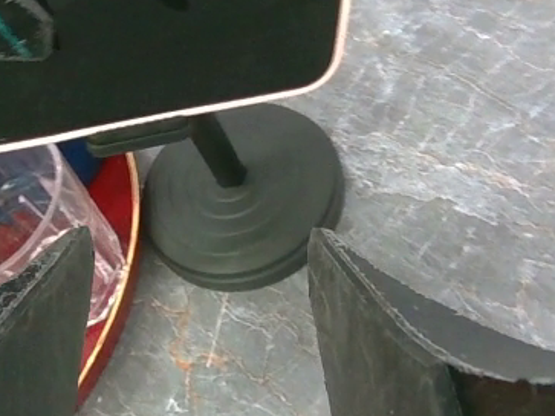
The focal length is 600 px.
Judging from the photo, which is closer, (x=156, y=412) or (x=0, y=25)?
(x=0, y=25)

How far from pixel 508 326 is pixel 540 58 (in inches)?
6.00

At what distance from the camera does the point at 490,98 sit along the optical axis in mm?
330

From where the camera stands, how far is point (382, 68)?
356mm

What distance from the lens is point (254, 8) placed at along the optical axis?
181mm

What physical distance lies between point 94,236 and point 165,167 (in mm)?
71

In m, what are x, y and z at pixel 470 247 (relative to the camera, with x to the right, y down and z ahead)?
(0.089, 0.018, 0.293)

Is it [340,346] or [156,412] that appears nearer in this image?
[340,346]

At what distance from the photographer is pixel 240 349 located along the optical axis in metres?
0.292

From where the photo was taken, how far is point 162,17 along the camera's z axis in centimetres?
17.1

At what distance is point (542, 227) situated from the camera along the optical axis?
29.1cm

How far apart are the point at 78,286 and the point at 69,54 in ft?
0.247

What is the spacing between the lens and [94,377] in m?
0.288

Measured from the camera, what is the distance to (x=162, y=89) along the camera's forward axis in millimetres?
189

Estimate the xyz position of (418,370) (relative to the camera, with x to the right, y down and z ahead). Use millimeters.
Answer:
(17, 20, 79)

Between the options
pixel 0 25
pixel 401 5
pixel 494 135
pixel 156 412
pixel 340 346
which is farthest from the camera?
pixel 401 5

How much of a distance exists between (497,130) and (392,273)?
0.095 meters

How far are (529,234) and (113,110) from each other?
0.201m

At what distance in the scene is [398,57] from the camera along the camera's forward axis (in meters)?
0.357

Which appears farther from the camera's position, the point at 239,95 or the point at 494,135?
the point at 494,135

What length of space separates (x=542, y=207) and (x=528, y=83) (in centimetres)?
7.5

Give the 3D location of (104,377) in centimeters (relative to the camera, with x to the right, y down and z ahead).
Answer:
(-8.7, 8.5, 29.9)

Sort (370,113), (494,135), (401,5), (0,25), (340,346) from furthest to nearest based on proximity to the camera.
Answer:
1. (401,5)
2. (370,113)
3. (494,135)
4. (0,25)
5. (340,346)
